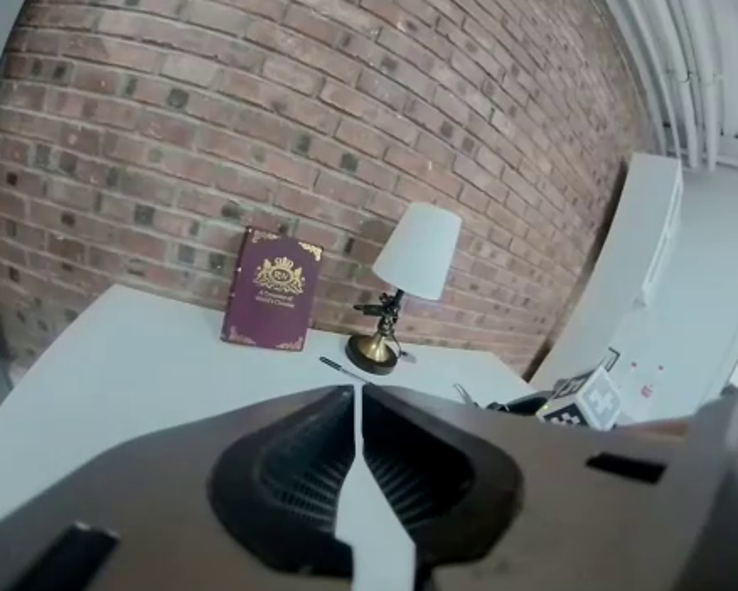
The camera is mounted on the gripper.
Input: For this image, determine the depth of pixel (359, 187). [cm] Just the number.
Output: 52.2
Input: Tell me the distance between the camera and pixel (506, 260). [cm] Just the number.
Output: 81.9
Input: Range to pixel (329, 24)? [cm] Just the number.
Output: 32.8
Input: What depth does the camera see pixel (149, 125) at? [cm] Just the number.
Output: 30.5
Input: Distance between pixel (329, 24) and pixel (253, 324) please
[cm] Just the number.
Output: 61.8
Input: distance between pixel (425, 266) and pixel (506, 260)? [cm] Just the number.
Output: 50.1
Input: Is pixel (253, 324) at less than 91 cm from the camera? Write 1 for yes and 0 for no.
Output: 1
